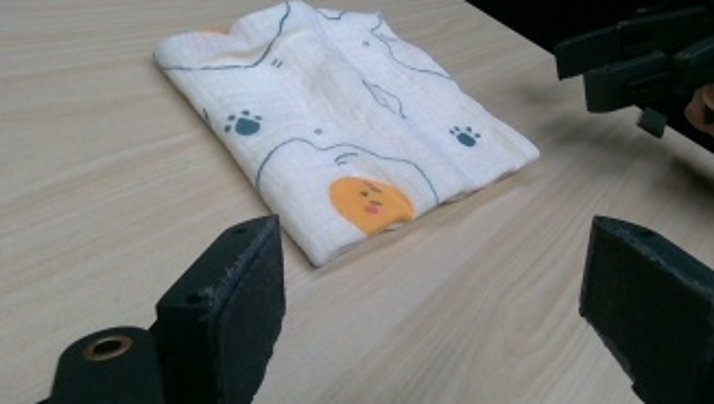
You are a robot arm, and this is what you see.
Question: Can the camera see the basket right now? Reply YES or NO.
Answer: NO.

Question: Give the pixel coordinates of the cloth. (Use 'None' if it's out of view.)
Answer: 339,136

